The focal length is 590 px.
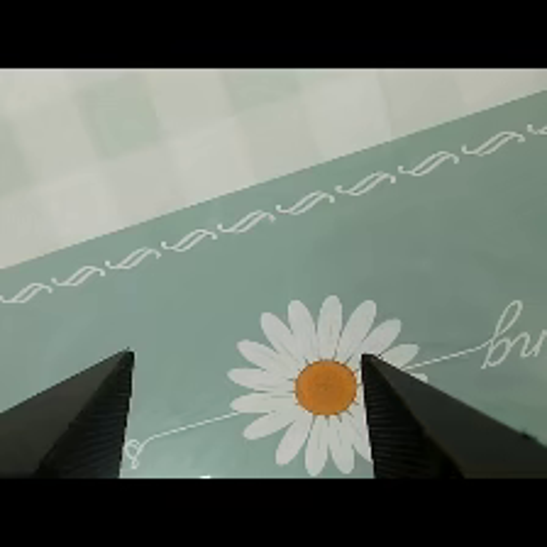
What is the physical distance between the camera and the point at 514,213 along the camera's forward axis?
329 mm

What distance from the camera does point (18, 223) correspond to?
13.53 inches

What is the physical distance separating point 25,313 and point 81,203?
0.257 ft

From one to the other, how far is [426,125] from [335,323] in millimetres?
123

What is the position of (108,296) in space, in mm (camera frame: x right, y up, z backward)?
(-88, -8, -353)

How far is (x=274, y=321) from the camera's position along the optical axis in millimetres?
352

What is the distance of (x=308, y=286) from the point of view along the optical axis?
345mm

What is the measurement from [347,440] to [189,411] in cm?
10.2

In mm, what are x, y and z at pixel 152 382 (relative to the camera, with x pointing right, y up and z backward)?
(-64, -62, -367)

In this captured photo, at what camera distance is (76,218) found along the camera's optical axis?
0.342m

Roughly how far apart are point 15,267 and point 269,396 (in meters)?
0.173

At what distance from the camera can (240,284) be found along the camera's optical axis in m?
0.347

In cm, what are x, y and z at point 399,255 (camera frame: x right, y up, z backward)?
(8.3, 1.6, -33.8)

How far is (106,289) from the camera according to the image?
0.352m

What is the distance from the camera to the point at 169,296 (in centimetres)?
35.1

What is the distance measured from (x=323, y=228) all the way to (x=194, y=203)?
75mm

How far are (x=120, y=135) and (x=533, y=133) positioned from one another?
0.740 ft

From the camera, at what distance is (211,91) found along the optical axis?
31.9cm
